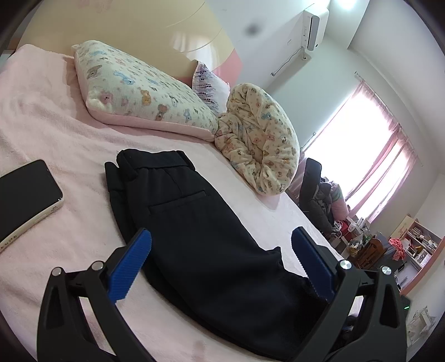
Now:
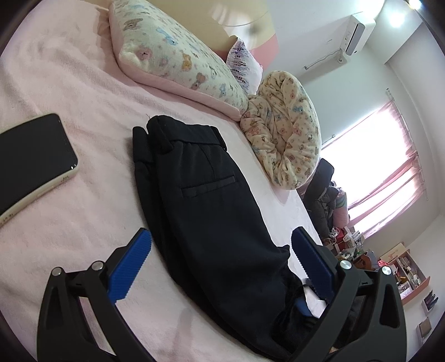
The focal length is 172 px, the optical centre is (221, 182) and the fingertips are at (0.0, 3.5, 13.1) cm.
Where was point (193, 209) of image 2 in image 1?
[162, 224]
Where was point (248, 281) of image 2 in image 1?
[233, 286]
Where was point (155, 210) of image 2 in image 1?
[129, 228]
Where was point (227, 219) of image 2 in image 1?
[200, 230]
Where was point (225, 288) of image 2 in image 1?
[205, 293]
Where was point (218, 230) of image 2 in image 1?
[191, 240]
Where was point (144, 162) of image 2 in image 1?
[117, 190]
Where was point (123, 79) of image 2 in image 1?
[93, 123]
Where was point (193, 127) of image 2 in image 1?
[158, 154]
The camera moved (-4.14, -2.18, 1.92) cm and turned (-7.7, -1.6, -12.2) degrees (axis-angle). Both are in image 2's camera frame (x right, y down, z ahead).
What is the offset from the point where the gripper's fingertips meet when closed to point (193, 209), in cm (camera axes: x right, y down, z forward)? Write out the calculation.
Same point in image 1: (162, 224)
Lens distortion: too large to triangulate
Depth ~ 18.0 cm
Right of the camera = (x - centre x) * depth / focal length = (193 - 221) * 18.0 / 172 = -2.9 cm
Down from the camera = (y - centre y) * depth / focal length = (209 - 182) * 18.0 / 172 = 2.8 cm
From the fingertips = (right, down, depth) - fingertips = (-2.9, 2.8, 18.0) - (0.0, 3.5, 13.1) = (-2.9, -0.7, 4.9) cm
Is that point where the fingertips would close? no
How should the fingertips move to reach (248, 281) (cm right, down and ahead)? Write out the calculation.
Same point in image 1: (233, 286)
Lens distortion: too large to triangulate
Depth ~ 20.3 cm
Right of the camera ~ 3.6 cm
Down from the camera ~ 13.4 cm
From the fingertips = (right, down, depth) - fingertips = (3.6, 13.4, 20.3) - (0.0, 3.5, 13.1) = (3.6, 9.9, 7.2) cm
Is that point where the fingertips would close? no
